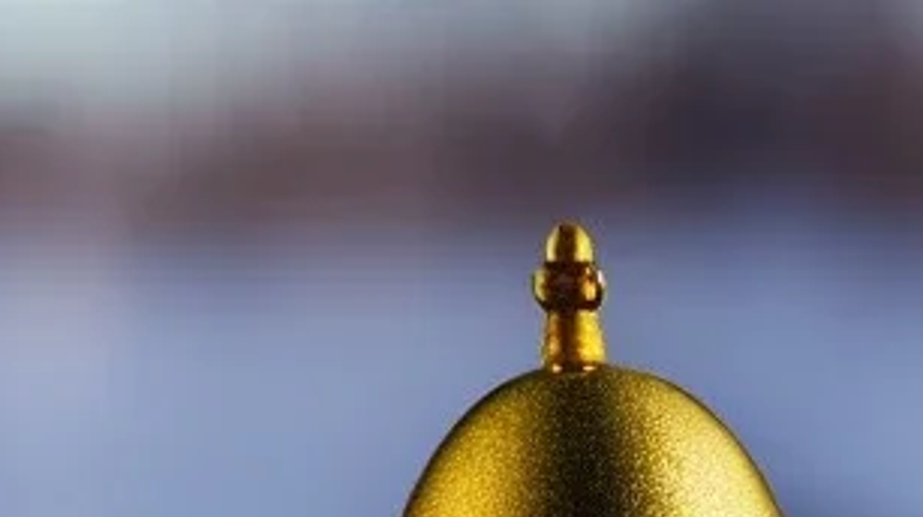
what's the real distance the spot at (557, 461) to the bell's top knob @ (569, 302)
Answer: 1.4 cm.
What distance is there between the spot at (593, 497) and the spot at (566, 491)?
Answer: 0.2 cm.
What's the depth of the bell's top knob @ (569, 302) in this frame?
Answer: 36.0 cm.
Tell me the distance from the camera to the spot at (566, 491).
Answer: 35.4 cm.
I need to know: is the spot at (593, 497) over 64 cm from the camera? (Y/N)
Answer: N.
How far does the spot at (557, 461) lie from the point of view of this shot?
Answer: 35.5 cm.
